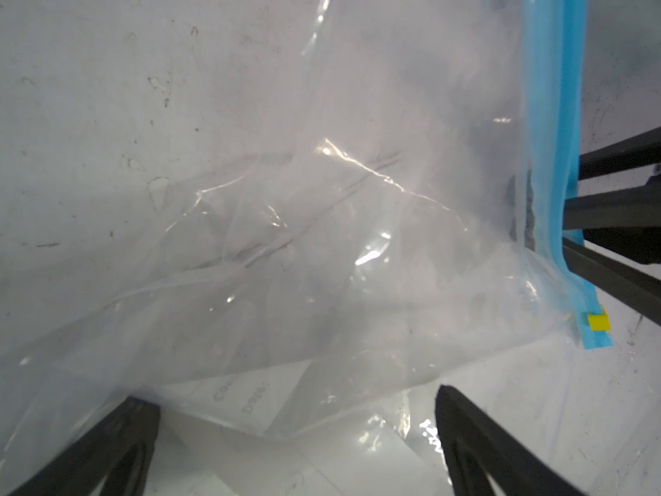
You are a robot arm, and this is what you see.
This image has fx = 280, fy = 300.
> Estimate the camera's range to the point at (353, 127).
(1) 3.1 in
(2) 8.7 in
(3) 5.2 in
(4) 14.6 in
(3) 5.2 in
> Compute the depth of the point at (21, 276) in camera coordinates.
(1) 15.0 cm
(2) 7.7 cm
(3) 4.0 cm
(2) 7.7 cm
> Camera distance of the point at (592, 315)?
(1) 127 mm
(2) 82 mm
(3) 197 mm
(3) 197 mm
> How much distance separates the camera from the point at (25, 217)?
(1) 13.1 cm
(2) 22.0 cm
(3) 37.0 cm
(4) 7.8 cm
(4) 7.8 cm
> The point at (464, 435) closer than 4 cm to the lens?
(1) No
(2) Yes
(1) No
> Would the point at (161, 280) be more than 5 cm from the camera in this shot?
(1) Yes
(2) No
(1) Yes
